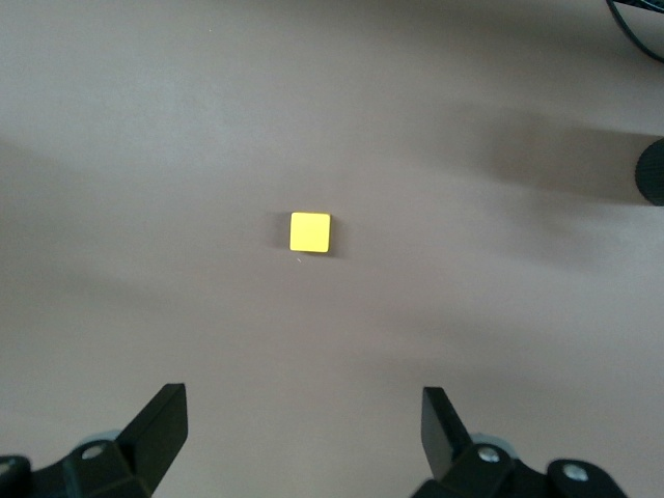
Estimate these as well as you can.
Query: 15 inches — is the block at pixel (x=310, y=231) closer than that to the camera?
Result: no
Query: From where this photo was taken, how far away is the spot at pixel (x=162, y=482) (inches)?
Result: 24.3
Query: What distance is the spot at pixel (x=302, y=149) from the camera at (inches)?
Result: 21.6
Query: Tell me the distance between the camera and the spot at pixel (x=472, y=83). I need it in inches.
Result: 21.0
Query: How far does the camera sit from the spot at pixel (x=164, y=195) (inches)?
Result: 22.1
Query: How far does the spot at pixel (x=347, y=136) lie from the point of view of this shot (inches)?
Result: 21.5
